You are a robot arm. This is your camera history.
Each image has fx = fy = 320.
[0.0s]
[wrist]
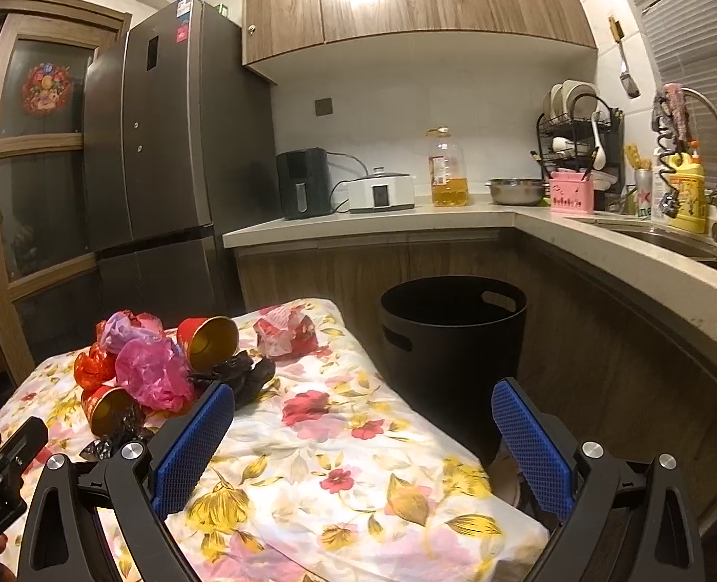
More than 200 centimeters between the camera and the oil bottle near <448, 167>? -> no
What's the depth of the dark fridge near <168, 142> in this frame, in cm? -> 84.7 centimeters
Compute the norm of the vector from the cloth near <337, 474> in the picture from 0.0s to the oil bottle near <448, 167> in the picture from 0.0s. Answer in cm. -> 119.6 centimeters
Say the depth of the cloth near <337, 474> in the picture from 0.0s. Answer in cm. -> 25.7 centimeters
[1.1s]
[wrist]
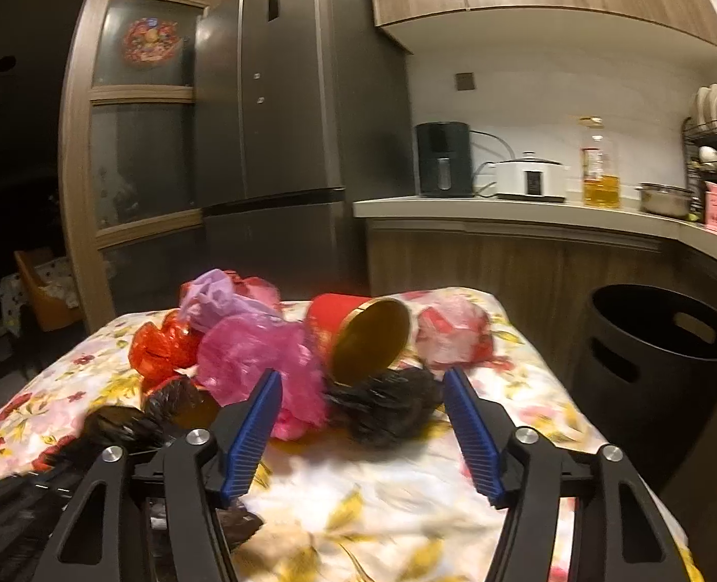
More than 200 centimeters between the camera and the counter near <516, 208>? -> no
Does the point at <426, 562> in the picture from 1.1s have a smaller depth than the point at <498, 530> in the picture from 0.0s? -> yes
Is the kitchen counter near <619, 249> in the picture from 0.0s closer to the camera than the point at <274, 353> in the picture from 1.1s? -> no
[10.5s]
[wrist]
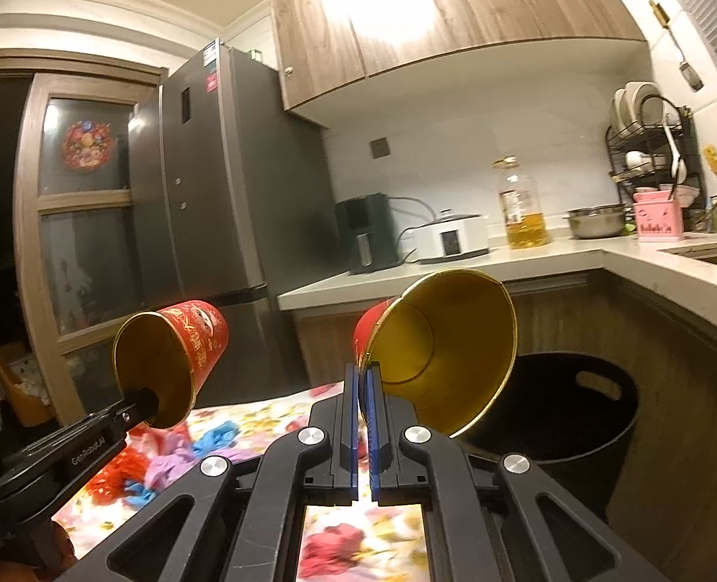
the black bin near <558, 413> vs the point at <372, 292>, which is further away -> the point at <372, 292>
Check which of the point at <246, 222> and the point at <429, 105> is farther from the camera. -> the point at <429, 105>
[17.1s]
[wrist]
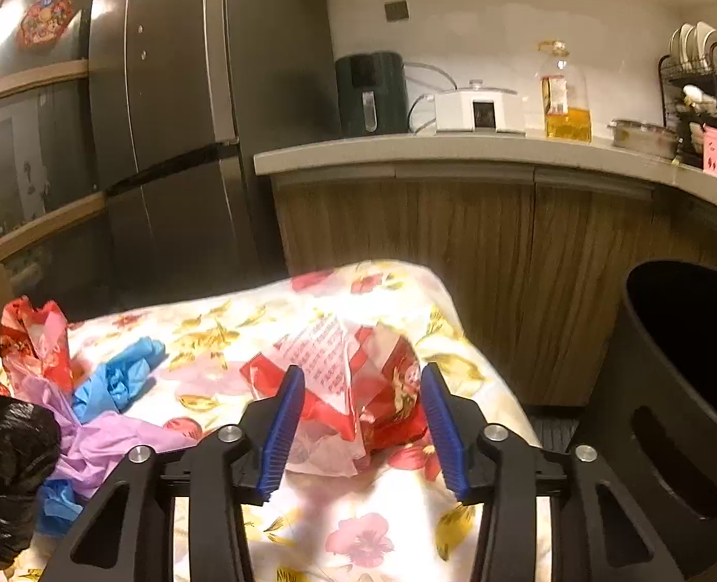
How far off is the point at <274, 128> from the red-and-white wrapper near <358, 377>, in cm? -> 82.2 centimeters
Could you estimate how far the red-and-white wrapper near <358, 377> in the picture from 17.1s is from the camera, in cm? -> 14.4 centimeters
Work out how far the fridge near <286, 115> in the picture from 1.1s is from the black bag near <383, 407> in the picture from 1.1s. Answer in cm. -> 93.7 centimeters
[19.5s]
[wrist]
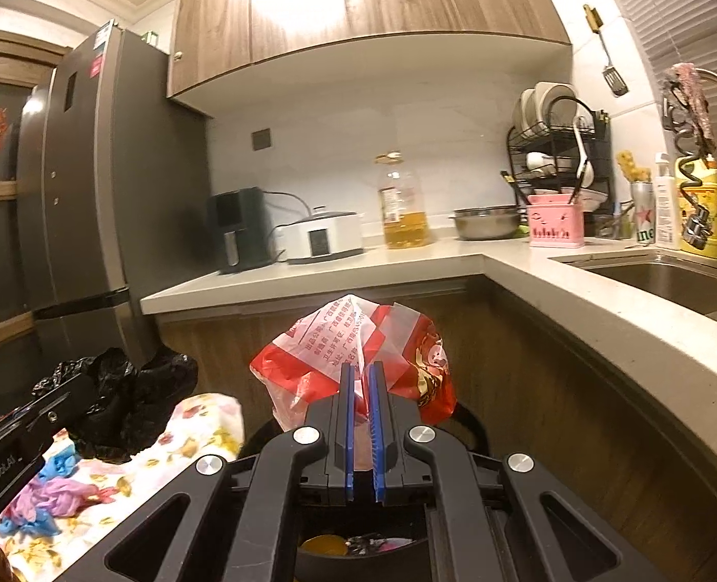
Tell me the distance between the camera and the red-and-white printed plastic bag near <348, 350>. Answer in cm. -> 13.5 centimeters
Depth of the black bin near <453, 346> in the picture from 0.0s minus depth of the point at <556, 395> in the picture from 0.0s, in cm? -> -24.2 centimeters
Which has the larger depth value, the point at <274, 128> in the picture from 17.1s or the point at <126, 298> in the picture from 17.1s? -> the point at <126, 298> in the picture from 17.1s
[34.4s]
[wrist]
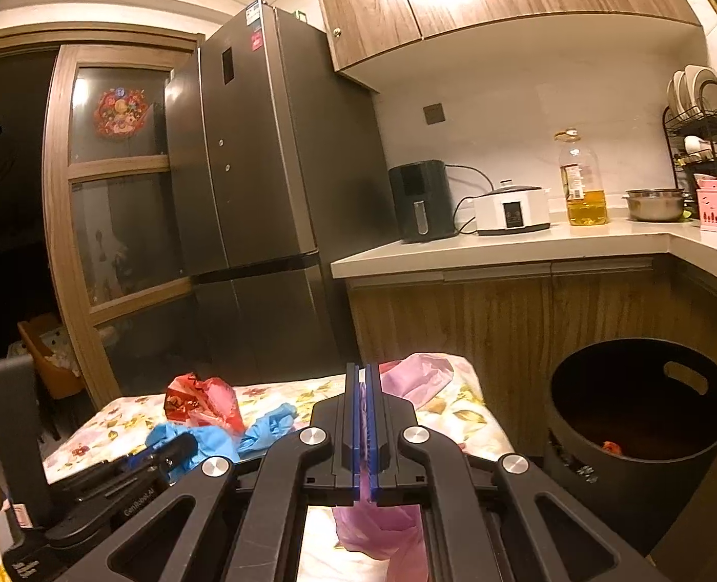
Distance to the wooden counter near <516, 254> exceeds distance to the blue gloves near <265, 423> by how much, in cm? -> 33.8 centimeters
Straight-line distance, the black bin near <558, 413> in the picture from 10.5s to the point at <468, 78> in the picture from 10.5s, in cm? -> 127.9 centimeters
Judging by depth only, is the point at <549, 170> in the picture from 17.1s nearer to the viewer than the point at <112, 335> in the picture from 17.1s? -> no
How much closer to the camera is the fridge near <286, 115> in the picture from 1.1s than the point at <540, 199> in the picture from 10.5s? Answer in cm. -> 28.1 centimeters
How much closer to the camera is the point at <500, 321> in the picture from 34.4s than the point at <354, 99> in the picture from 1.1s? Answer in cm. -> 13.1 centimeters
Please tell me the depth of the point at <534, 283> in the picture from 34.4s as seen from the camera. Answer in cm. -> 70.9 centimeters
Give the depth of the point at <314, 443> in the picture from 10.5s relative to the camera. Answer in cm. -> 7.7 centimeters
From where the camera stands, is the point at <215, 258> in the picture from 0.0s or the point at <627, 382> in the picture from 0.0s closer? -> the point at <627, 382> in the picture from 0.0s
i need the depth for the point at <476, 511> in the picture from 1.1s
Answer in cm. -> 15.9 centimeters
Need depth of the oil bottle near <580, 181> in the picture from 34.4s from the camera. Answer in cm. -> 81.7 centimeters
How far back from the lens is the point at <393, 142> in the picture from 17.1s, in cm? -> 58.9 centimeters
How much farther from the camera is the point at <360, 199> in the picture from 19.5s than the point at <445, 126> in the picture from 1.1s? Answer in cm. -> 18.9 centimeters
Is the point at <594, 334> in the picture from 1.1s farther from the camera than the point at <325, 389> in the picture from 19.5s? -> yes
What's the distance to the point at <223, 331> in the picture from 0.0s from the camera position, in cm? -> 37.0 centimeters
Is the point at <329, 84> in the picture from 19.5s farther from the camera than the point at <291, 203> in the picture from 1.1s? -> yes
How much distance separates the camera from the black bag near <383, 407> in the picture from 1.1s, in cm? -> 19.6 centimeters
